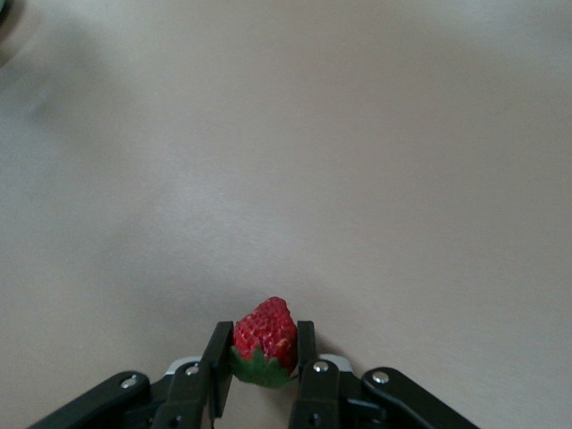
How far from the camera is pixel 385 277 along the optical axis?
18.3 centimetres

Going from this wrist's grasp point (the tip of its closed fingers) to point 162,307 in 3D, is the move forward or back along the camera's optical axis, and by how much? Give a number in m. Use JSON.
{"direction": "forward", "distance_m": 0.041}

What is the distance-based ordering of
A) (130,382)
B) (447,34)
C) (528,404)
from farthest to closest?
(447,34) > (528,404) > (130,382)

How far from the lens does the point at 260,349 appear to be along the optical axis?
0.137 metres

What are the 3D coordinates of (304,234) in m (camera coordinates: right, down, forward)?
(0.009, 0.011, 0.204)

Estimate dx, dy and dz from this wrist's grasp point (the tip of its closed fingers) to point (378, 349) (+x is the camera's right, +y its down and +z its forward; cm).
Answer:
(5.5, 0.6, 0.6)

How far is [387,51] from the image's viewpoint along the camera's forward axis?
24.7 cm

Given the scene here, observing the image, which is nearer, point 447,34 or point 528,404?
point 528,404

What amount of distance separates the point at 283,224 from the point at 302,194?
0.023m

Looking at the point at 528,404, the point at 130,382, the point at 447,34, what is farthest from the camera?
the point at 447,34

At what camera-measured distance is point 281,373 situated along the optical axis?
137mm

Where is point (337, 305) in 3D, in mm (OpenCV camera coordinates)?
(26, 47, 183)

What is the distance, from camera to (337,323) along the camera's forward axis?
0.179 meters

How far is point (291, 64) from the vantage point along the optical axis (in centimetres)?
26.3

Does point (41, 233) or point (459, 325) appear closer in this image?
point (459, 325)

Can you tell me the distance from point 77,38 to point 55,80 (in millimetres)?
56

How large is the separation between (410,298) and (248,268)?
0.091 metres

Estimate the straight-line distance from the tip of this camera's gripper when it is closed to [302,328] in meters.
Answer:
0.024

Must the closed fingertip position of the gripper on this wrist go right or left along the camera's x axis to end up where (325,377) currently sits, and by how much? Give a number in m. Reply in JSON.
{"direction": "right", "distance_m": 0.023}

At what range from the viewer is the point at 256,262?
203mm

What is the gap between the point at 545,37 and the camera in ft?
0.724

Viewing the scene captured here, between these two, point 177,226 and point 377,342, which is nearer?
point 377,342

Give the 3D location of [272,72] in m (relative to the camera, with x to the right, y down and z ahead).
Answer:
(-0.012, -0.110, 0.265)

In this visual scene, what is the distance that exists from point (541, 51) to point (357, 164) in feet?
0.451

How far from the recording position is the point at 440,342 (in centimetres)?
16.5

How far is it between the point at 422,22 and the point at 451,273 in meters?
0.188

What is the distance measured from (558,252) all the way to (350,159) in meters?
0.118
